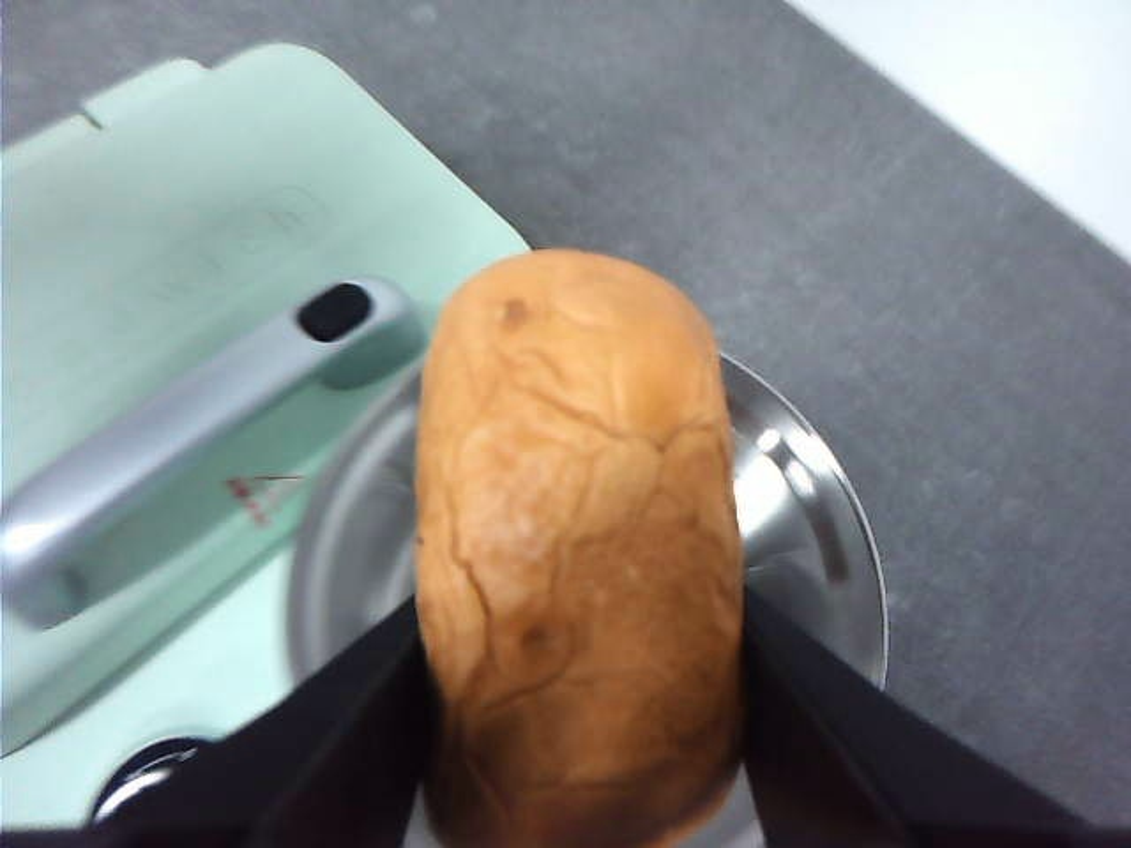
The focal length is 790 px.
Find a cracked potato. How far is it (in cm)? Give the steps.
Position in the image: (578, 539)
Edges: (416, 548), (741, 548)
Span in the image = 741 - 416 = 325 px
Physical span ≈ 4.5 cm
Distance from the camera = focal length * physical span / span in the image = 790 * 4.5 / 325 = 10.9 cm
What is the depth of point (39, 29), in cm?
41.5
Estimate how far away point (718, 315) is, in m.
0.410
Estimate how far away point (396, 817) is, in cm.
9.8
